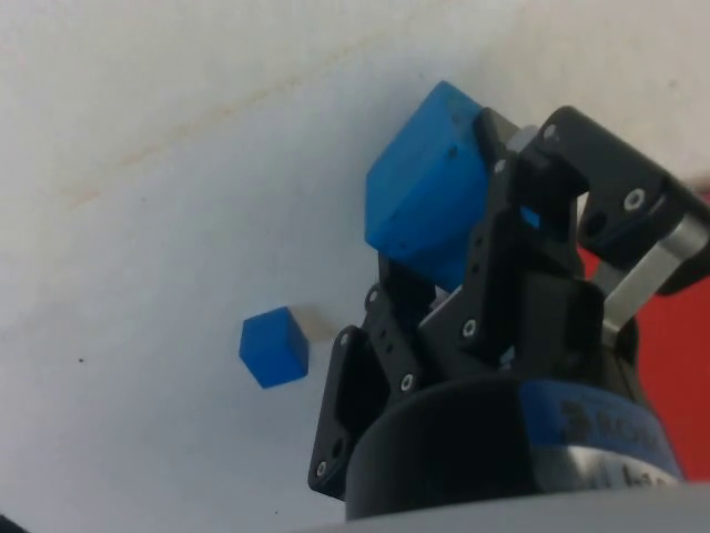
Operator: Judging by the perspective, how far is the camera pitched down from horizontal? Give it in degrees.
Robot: 54
